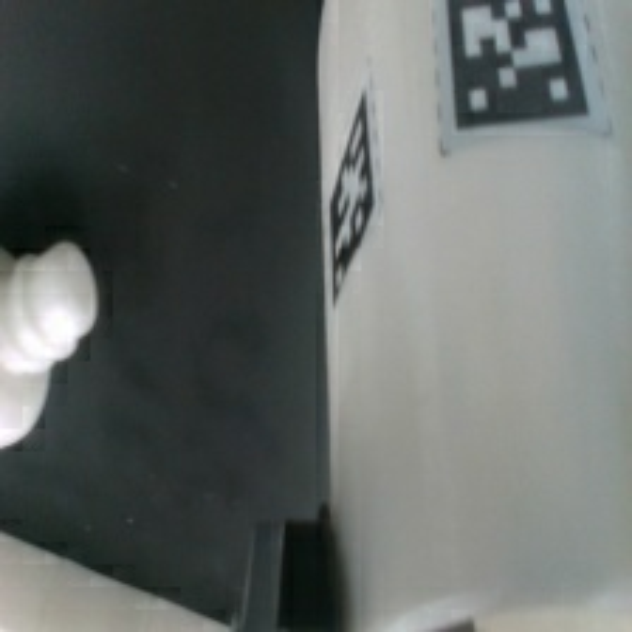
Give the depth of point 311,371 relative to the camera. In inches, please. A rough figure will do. approximately 7 in
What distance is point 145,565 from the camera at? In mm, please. approximately 254 mm
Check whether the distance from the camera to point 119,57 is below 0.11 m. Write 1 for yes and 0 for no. 0
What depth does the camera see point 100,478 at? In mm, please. approximately 228 mm
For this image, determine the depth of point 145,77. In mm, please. approximately 147 mm
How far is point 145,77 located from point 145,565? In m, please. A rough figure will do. approximately 0.17 m
